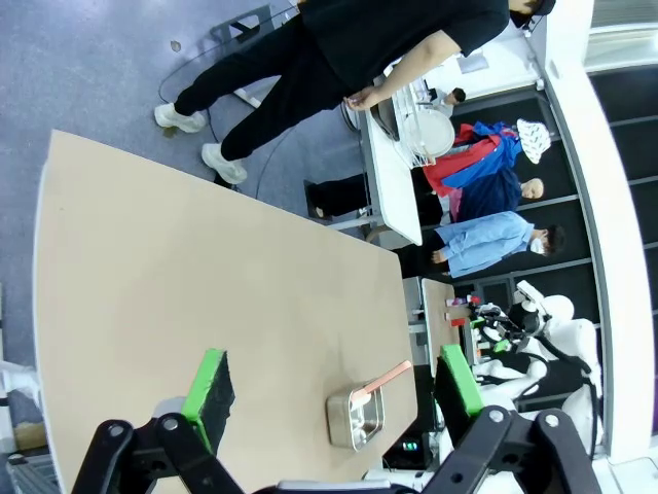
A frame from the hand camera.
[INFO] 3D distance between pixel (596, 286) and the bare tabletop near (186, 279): 17 ft
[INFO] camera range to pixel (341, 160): 11 ft
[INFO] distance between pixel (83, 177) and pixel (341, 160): 10 ft
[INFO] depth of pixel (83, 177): 1 ft
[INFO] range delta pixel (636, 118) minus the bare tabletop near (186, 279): 10 ft
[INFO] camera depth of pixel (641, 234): 12 ft
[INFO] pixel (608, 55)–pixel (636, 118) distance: 3 ft
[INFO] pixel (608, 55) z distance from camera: 12 ft
